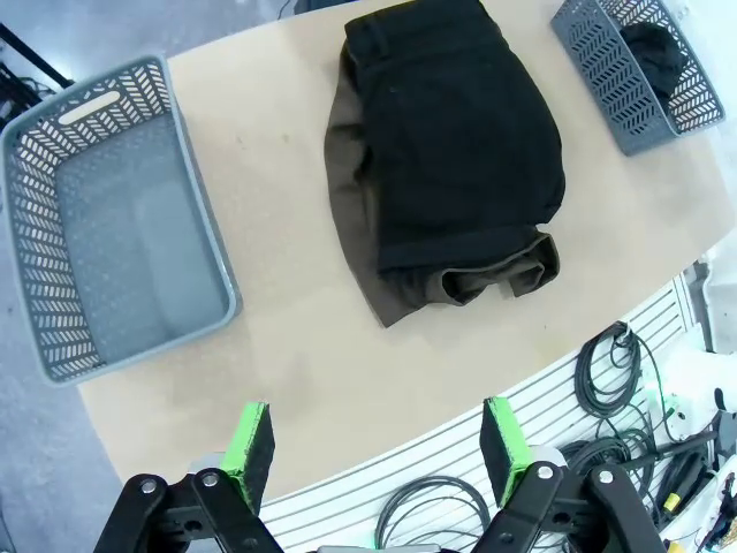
Q1. Depth of the point at (36, 485) from the viewer in m? Reply in plain English.
A1. Maybe 1.119 metres.

Q2. Distance from camera: which is greater, the point at (99, 467) or the point at (240, 241)? Reply in plain English.
A2. The point at (99, 467) lies farther out.

Q3. Where along the depth axis is the point at (456, 36), counting from the camera in m? Reply in plain English.
A3. 0.423 metres, roughly.

